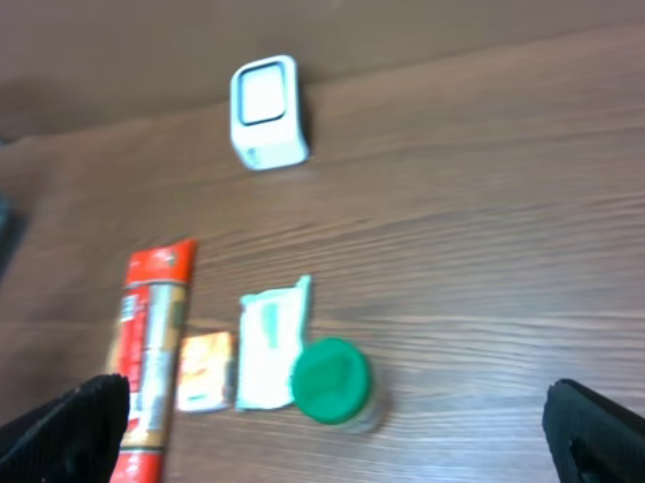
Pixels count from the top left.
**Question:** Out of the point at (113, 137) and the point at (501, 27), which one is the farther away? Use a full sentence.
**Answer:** Of the two, the point at (113, 137) and the point at (501, 27), the farther is the point at (113, 137).

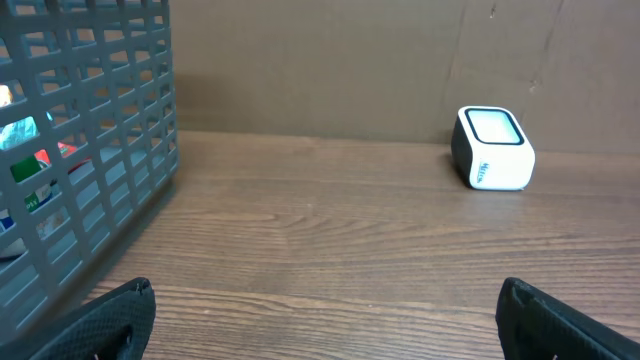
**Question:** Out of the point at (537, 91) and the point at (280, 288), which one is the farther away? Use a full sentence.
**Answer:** Of the two, the point at (537, 91) and the point at (280, 288), the farther is the point at (537, 91).

